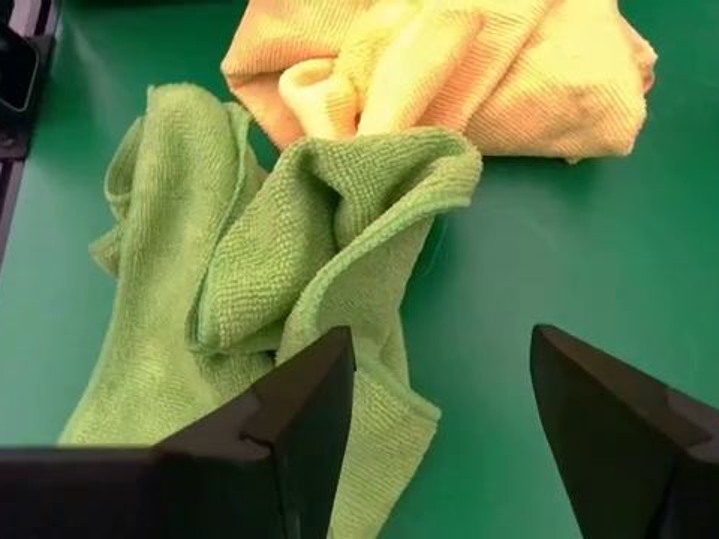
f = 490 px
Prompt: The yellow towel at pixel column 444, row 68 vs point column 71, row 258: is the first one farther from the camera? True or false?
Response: false

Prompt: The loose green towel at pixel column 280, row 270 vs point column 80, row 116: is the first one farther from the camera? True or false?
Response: false

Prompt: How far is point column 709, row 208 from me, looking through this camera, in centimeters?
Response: 22 centimeters

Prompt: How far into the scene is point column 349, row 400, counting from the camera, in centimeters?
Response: 10 centimeters

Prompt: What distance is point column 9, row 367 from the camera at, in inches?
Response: 10 inches

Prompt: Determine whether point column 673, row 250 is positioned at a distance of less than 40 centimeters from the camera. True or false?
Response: true

